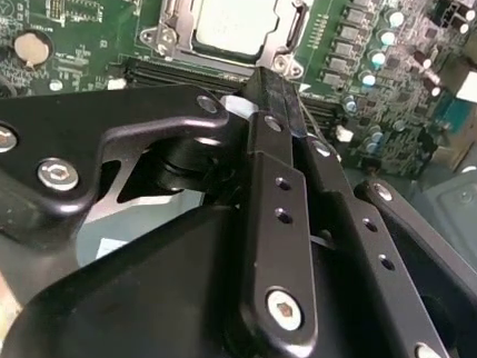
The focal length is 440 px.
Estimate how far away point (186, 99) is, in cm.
10.8
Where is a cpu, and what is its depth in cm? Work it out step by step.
Position in the image: (236, 15)
Endpoints: (202, 4), (275, 25)
Apparent size = √((275 − 202)² + (25 − 4)²) = 76 px
True size ≈ 4.3 cm
Depth = focal length × true size / apparent size = 440 × 4.3 / 76 = 24.9 cm
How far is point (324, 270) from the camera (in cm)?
8.3
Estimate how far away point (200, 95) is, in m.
0.114
